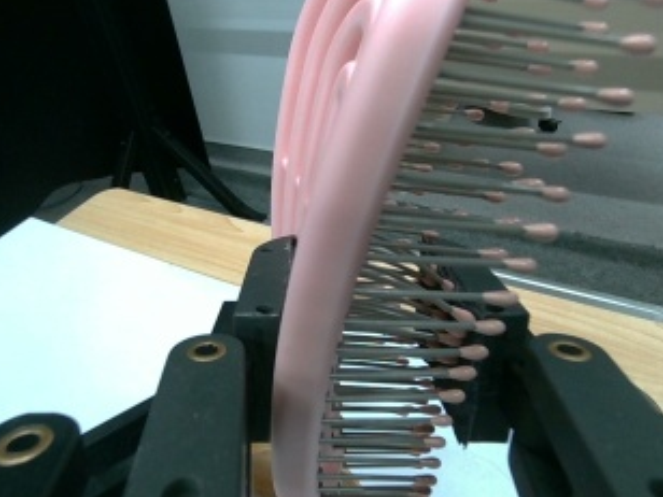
Out of pixel x=156, y=41 and pixel x=341, y=183, which one is the farther away?
Pixel x=156, y=41.
how far apart pixel x=52, y=386 and pixel x=341, y=183
(Unit: centimetres) Round it.
35 cm.
How far is pixel x=636, y=295 from where the picture was taken? (Unit: centimetres) Round it.
116 cm.
is the brush located at x=351, y=237 closer than 3.5 cm to the camera
Return a boolean.
False
how far apart the brush located at x=351, y=237 and pixel x=653, y=364
(Unit: centimetres) Round it.
34 cm.
Give me the depth of pixel x=653, y=364. (Unit: centimetres) Round it.
31 cm.
Depth to pixel x=91, y=472, please. (Unit: centimetres) Round it.
6 cm.
